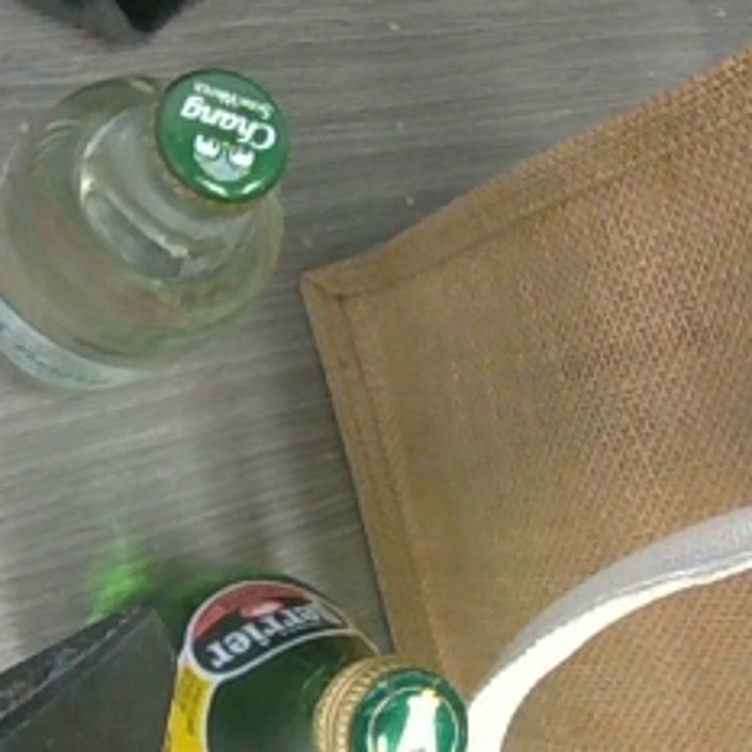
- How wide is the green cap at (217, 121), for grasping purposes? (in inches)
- My estimate is 1.0 inches.
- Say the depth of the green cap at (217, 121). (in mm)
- The camera is 246 millimetres from the green cap at (217, 121).
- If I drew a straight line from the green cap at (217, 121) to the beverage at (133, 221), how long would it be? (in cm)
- They're about 3.1 centimetres apart.
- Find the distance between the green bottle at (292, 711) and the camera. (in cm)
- The depth is 26.7 centimetres.
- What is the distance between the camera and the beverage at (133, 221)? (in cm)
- It's roughly 26.1 centimetres from the lens.
